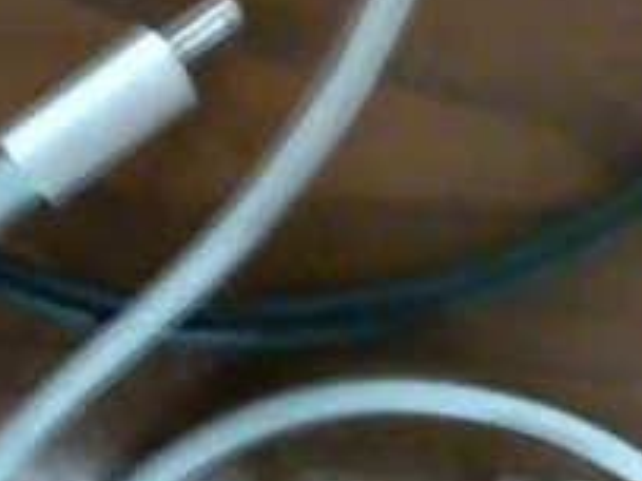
Operator: Point (561, 4) closer than 0.062 m to the lens?
Robot: no
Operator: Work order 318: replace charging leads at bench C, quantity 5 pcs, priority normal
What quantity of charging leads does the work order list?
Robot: The work order lists 5 pcs of charging leads.
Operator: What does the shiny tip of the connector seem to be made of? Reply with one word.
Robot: Metal
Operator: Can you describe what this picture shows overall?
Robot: It is a blurry close-up of pale cables, one of them ending in a white connector with a metal tip. A thinner dark cable curves across behind them. Everything is set against a brown background.
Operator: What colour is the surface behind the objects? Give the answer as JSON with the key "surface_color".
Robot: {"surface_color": "brown"}
Operator: distance camera the white plug at pixel (121, 99)
Robot: approx. 0.096 m
